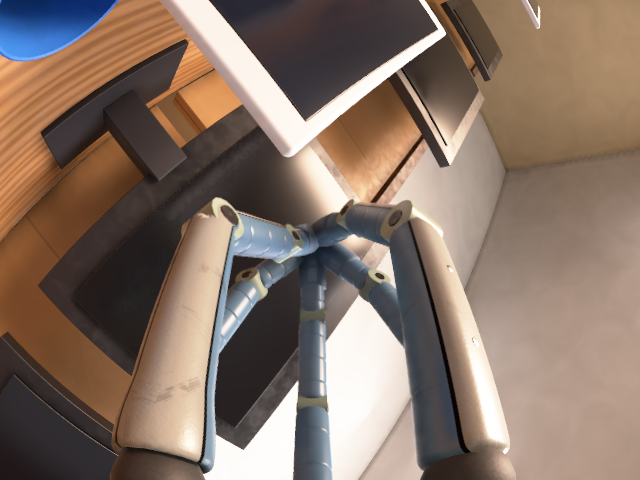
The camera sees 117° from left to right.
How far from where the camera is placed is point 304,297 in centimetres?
16.2

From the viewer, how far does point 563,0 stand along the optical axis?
165.9 cm

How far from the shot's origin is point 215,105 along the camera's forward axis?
0.663 meters

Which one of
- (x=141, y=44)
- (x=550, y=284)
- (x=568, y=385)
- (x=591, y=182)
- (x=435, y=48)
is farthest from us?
(x=591, y=182)

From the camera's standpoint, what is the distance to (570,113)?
7.916 ft

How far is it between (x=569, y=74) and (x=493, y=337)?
268.7cm

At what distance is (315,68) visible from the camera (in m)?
0.246

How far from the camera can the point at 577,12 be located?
1647mm

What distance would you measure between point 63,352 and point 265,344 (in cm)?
41.4

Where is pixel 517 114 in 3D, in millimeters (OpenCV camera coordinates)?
(2227, -1415, 2864)

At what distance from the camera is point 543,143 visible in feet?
9.432

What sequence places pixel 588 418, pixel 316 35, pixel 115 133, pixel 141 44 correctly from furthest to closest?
1. pixel 588 418
2. pixel 115 133
3. pixel 141 44
4. pixel 316 35

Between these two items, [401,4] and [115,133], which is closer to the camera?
[401,4]

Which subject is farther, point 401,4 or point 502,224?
point 502,224

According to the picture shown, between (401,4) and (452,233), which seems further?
(452,233)

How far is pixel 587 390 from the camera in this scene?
1.238 m

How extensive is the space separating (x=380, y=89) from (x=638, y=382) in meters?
2.119

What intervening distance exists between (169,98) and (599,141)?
12.883 feet

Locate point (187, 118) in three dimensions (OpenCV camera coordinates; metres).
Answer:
(-0.316, -0.290, 0.666)

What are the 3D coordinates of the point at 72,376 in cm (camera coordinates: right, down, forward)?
(-48.9, 26.9, 44.4)

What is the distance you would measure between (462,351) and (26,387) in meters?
0.552

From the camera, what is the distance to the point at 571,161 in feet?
8.980

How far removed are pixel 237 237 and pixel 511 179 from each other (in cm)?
404.4
